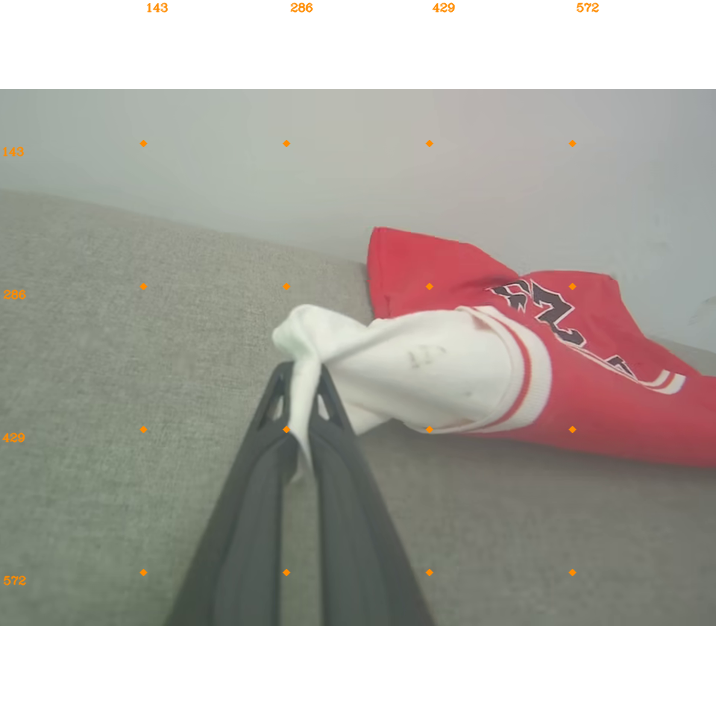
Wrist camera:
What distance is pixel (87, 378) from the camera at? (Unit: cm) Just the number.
15.0
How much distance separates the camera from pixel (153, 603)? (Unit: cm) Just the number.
10.8
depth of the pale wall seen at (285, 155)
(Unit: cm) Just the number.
39.6
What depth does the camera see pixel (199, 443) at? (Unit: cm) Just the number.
14.8
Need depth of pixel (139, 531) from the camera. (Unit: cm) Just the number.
11.9
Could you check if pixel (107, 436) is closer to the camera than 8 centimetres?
No.
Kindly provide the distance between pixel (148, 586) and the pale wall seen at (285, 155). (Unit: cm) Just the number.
41.6
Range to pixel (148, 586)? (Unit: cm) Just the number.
11.0
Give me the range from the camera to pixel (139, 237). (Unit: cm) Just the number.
24.4
